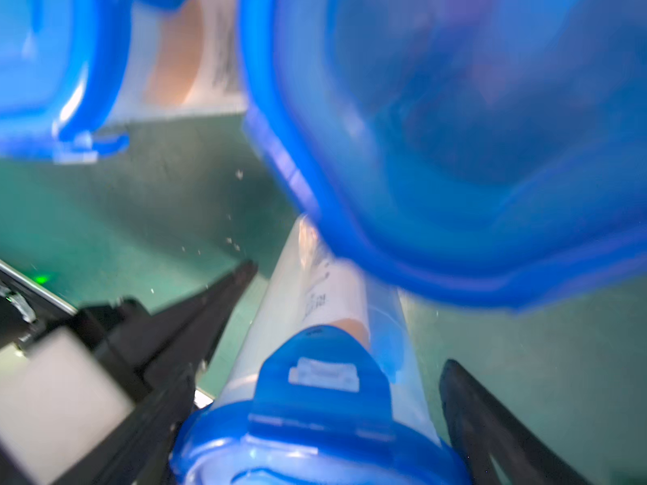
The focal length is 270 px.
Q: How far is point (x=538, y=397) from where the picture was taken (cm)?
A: 23.3cm
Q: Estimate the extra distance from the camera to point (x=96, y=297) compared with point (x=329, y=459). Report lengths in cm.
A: 26.3cm
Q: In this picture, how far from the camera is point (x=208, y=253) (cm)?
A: 25.6cm
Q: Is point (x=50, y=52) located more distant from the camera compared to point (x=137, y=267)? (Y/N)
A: N
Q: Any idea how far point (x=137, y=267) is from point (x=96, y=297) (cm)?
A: 9.3cm
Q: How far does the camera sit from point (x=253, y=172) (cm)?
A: 21.5cm
